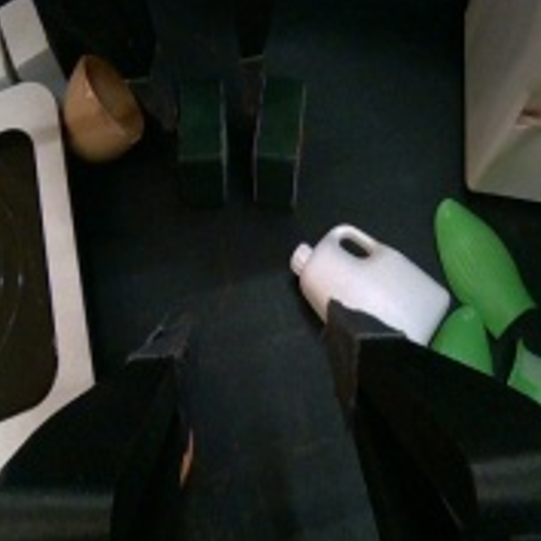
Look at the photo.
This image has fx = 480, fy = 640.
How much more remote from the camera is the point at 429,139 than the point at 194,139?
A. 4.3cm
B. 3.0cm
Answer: A. 4.3cm
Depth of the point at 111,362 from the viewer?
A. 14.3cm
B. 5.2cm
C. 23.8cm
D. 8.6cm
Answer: C. 23.8cm
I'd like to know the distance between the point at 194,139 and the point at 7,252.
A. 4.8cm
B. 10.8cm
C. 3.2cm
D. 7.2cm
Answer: B. 10.8cm
